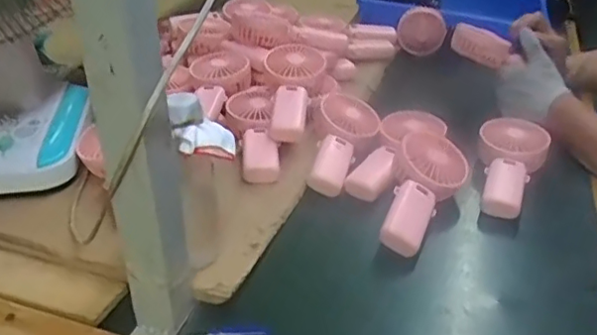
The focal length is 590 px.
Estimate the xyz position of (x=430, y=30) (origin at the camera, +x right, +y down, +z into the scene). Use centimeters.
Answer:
(24.0, -24.9, 107.5)

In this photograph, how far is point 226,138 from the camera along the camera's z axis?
1.697 ft

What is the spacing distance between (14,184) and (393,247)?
1.401 feet

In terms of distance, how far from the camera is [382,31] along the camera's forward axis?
3.686ft

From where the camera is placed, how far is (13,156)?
2.197 feet

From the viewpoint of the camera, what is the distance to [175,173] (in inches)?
19.11

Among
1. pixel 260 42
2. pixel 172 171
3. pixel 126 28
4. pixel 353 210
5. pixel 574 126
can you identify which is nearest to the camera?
pixel 126 28

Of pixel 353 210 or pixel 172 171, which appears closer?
pixel 172 171

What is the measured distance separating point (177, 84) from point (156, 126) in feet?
1.481

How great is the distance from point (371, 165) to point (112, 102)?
1.306 feet

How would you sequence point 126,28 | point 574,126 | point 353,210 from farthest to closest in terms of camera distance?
1. point 574,126
2. point 353,210
3. point 126,28

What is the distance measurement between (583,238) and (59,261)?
57.6 cm

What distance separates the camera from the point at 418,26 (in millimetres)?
1072

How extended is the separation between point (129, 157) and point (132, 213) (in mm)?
54

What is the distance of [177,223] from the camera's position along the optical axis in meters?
0.509

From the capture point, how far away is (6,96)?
0.758 m

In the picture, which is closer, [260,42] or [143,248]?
[143,248]

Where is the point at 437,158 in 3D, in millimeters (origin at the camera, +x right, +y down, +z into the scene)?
(168, -11, 716)

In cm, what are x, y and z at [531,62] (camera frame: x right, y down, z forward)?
(34.5, -15.5, 88.1)

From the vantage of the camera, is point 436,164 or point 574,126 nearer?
point 436,164

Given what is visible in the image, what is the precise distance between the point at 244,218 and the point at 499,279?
0.275 m

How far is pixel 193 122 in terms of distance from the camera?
0.517 m

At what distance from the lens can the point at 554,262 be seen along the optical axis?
64.9cm
